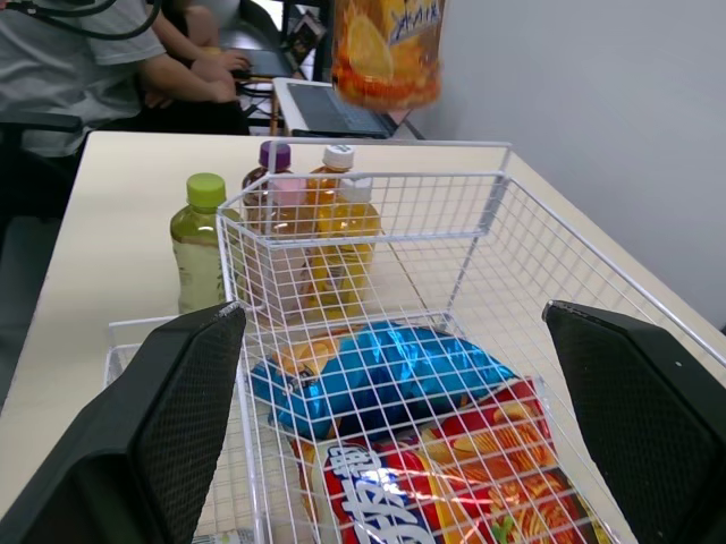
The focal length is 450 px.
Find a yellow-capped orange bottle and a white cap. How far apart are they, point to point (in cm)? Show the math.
Yellow-capped orange bottle: pixel (387, 67), depth ≈ 22.5 cm
White cap: pixel (338, 155), depth ≈ 41.1 cm
Offset across the image ≈ 3.6 cm
Depth offset = 41.1 - 22.5 = 18.6 cm
Straight-line distance = √(offset across the image² + depth offset²) = √(3.6² + 18.6²) = 18.9 cm
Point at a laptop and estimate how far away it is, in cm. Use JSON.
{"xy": [329, 116], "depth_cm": 116.0}
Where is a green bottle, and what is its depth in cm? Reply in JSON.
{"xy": [195, 243], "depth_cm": 34.8}
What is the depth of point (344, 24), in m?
0.224
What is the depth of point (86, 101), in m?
0.973
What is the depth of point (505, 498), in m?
0.251
